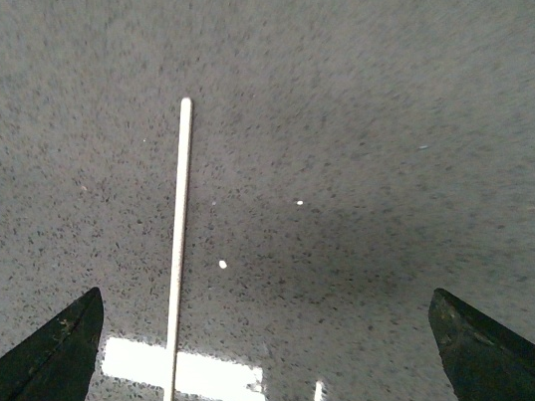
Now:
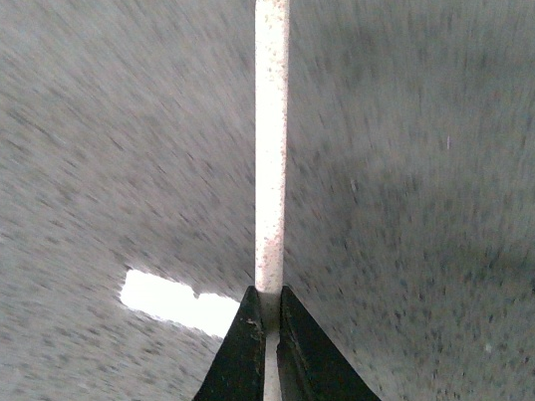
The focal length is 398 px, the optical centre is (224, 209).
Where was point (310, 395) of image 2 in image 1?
on the gripper
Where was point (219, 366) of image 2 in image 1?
on the gripper
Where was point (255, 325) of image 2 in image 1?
on the gripper
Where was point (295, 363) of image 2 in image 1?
on the gripper
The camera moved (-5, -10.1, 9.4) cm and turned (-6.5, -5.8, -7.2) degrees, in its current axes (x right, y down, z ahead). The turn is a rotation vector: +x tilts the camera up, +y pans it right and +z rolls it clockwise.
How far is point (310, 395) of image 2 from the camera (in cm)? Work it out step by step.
Same point in image 1: it moves with the camera, so can't triangulate
Depth by eye ≈ 7.2 cm
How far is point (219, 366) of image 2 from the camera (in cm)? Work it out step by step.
Same point in image 1: it moves with the camera, so can't triangulate
Depth by eye ≈ 7.1 cm
